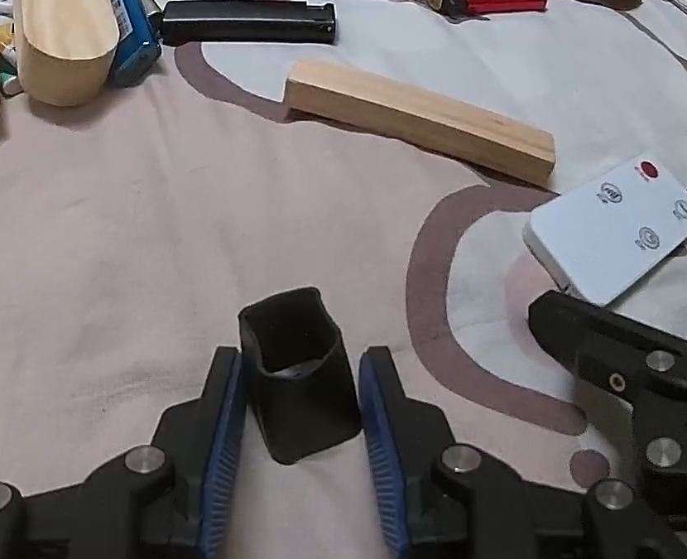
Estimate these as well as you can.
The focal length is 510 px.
**Answer this for the image: the remote closer to the camera than the surface at (298, 508)?**
nope

**Find the wooden oval box. Give the pixel, then the depth in mm.**
(63, 26), 151 millimetres

**Find a wooden block. Give the pixel, then the depth in mm.**
(420, 119), 161 millimetres

**Would the small black square cap be more than 60 millimetres from the camera in this shot?**
yep

